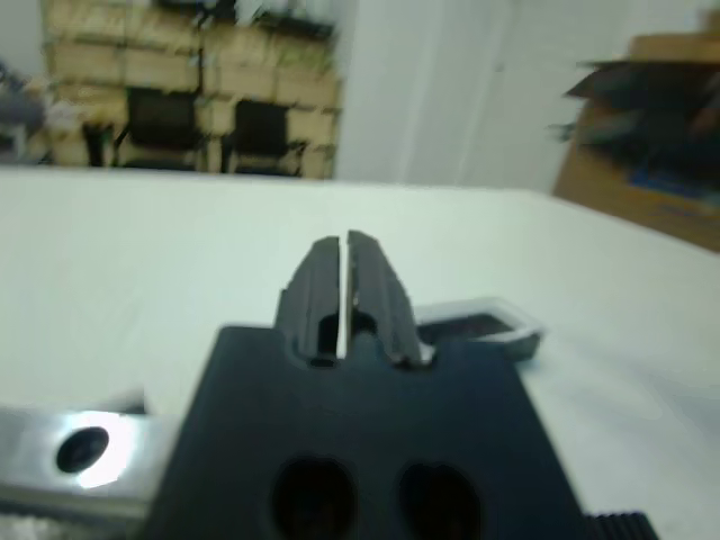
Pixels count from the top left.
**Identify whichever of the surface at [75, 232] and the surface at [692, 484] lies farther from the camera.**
The surface at [75, 232] is farther.

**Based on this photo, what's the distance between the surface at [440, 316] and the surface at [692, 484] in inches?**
It comes to 6.0 inches.

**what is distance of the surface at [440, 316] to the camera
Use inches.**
Maybe 9.3 inches.

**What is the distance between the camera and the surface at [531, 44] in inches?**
Close to 85.3 inches.

